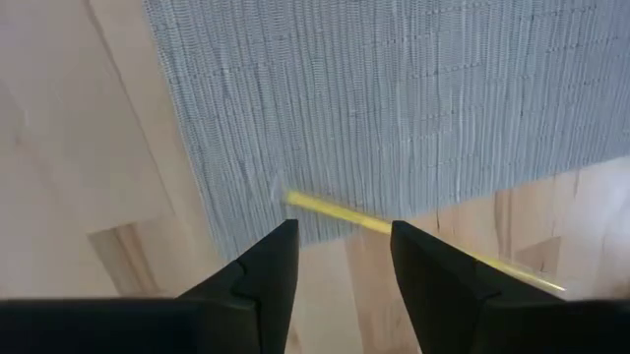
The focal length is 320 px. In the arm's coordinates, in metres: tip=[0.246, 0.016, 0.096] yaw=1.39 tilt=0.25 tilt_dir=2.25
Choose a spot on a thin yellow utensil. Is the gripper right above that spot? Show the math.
Thin yellow utensil: at (335, 213)
Where the gripper would land: (305, 180)
Error right in the image ≈ 0.020 m
Error up in the image ≈ -0.023 m
Image right, in the arm's axes = (cos(yaw), sin(yaw)) = (cos(1.39), sin(1.39)) = (0.180, 0.984)
Image up, in the arm's axes = (-sin(yaw), cos(yaw)) = (-0.984, 0.180)
Move = error right * image right + error up * image up = 0.020 * (0.180, 0.984) + (-0.023) * (-0.984, 0.180) = (0.026, 0.016) m
New position = tip + move = (0.246, 0.016) + (0.026, 0.016) = (0.272, 0.032) m
Distance to move = sqrt(0.026^2 + 0.016^2) = 0.031 m
Lined up (within 0.02 m)? 0.031 >= 0.02, so no
